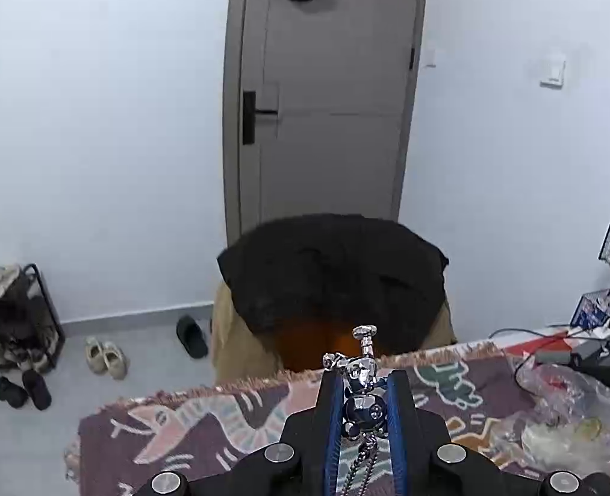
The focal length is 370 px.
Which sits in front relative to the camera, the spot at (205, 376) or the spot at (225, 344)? The spot at (225, 344), it seems.
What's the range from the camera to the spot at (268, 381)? That's 22.9 inches.
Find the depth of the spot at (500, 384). Roughly 22.3 inches from the viewpoint.
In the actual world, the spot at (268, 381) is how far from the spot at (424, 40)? Around 63.1 inches, point to point.
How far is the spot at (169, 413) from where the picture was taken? Its depth is about 19.9 inches.
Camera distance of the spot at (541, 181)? That's 37.6 inches.
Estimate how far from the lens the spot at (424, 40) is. Somewhere near 58.0 inches.
